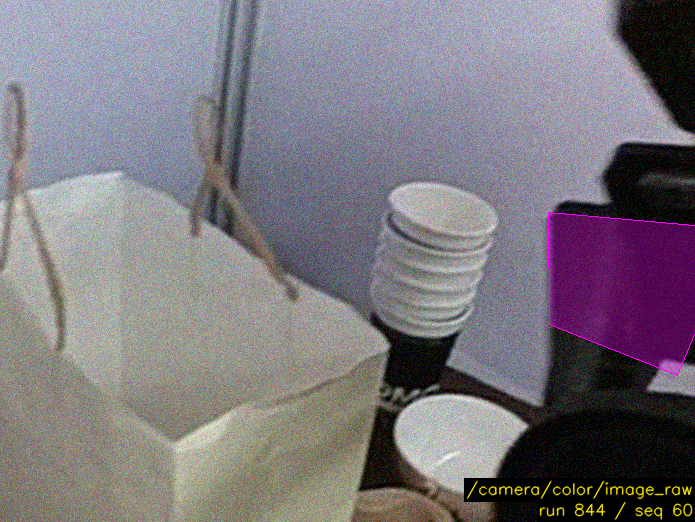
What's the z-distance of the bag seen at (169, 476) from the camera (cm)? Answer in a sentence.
The estimated depth of the bag seen at (169, 476) from the camera is 27.0 cm.
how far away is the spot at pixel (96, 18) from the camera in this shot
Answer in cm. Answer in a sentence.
The camera depth at the spot at pixel (96, 18) is 69.9 cm.
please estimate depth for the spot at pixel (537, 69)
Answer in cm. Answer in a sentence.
The spot at pixel (537, 69) lies at roughly 73.2 cm from the camera.
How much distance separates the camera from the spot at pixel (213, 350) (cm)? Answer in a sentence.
The depth of the spot at pixel (213, 350) is 43.6 cm.
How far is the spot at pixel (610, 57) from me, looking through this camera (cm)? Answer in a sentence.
The camera's distance to the spot at pixel (610, 57) comes out to 69.2 cm.
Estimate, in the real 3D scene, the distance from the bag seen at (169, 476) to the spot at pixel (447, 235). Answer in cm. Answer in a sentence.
Measured point to point, the bag seen at (169, 476) and the spot at pixel (447, 235) are 39.6 cm apart.
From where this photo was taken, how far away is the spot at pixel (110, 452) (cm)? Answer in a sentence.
Judging by eye, the spot at pixel (110, 452) is 29.2 cm from the camera.
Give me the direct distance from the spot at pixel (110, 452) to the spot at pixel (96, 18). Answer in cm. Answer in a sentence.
The spot at pixel (110, 452) and the spot at pixel (96, 18) are 51.9 cm apart.
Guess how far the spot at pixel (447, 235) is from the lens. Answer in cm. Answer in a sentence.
In this image, the depth of the spot at pixel (447, 235) is roughly 63.0 cm.
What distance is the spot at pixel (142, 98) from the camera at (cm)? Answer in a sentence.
The camera depth at the spot at pixel (142, 98) is 79.6 cm.
